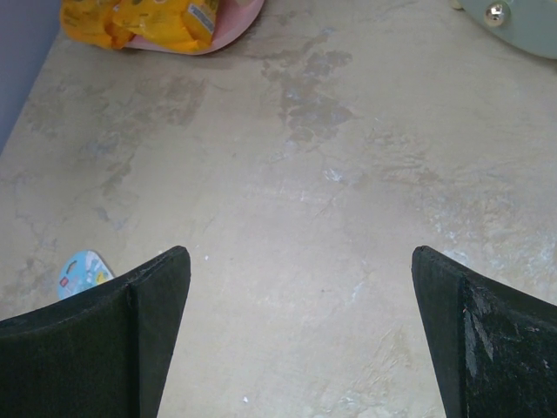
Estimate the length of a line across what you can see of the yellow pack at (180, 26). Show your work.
Actual size ≈ 13.1 cm
Endpoints: (120, 26), (214, 26)
Apparent size = 214 − 120 = 94 px
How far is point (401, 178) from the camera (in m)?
0.410
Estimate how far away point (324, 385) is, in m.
0.372
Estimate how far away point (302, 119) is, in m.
0.474
